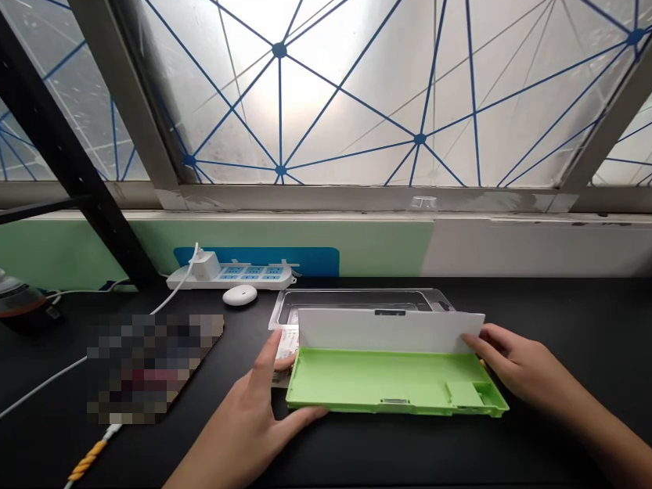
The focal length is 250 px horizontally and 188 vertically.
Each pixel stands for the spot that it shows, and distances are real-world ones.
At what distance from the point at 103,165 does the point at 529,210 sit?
2.993 feet

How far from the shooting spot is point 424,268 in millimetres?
544

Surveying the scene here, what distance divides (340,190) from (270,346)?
406mm

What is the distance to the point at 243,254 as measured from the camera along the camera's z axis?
533 millimetres

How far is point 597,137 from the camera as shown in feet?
1.488

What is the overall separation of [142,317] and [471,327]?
49.6 centimetres

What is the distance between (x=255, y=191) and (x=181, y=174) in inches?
5.59

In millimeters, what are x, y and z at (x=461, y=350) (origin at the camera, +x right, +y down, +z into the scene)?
(172, 178, 297)

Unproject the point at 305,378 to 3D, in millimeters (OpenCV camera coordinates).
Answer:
(-23, 206, 275)

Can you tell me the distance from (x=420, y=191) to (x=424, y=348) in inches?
15.62

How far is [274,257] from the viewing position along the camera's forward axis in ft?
1.770

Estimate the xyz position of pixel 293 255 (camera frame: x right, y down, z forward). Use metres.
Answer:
(-0.070, 0.034, 0.538)

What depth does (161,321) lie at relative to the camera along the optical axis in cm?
43.8

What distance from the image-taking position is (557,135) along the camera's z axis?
1.509ft

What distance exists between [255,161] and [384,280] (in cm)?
44.3

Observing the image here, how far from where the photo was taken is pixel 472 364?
11.22 inches

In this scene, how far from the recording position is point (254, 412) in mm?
212

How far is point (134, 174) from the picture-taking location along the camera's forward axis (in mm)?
555
